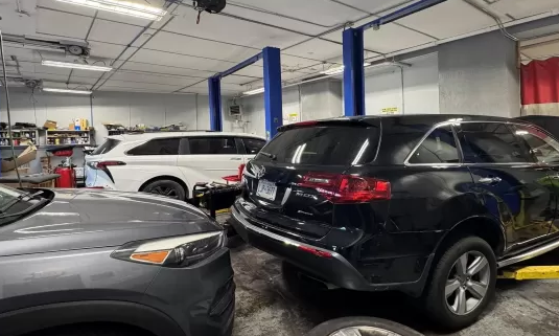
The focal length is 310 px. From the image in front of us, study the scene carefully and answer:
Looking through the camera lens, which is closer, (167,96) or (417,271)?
(417,271)

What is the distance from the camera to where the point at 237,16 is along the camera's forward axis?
17.3ft

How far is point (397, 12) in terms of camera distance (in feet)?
16.9

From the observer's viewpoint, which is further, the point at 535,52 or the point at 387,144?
the point at 535,52

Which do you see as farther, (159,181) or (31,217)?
(159,181)

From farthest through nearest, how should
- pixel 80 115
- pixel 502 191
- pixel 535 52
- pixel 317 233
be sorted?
pixel 80 115 > pixel 535 52 > pixel 502 191 > pixel 317 233

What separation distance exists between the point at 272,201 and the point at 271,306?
0.92 m

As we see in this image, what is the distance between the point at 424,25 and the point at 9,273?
274 inches

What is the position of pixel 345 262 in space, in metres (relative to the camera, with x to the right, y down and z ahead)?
(0.38, 0.53, 1.84)

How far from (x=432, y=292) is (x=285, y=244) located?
38.8 inches

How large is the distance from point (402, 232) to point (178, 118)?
46.5ft

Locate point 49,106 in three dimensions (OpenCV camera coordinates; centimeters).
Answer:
(-924, -252, 1222)

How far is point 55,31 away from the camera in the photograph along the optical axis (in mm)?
5758

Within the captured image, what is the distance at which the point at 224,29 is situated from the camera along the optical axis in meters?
5.89

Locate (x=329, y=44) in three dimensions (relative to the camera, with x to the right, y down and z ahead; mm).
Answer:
(1184, -2939, 7123)

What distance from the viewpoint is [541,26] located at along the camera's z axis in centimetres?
579

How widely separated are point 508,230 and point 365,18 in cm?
447

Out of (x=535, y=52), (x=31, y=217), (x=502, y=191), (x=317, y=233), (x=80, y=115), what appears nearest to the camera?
(x=31, y=217)

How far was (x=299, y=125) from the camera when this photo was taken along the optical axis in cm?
259

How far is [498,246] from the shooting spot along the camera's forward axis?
8.08ft

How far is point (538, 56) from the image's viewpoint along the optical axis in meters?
7.33

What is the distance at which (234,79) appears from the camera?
36.2ft

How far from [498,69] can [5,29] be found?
382 inches
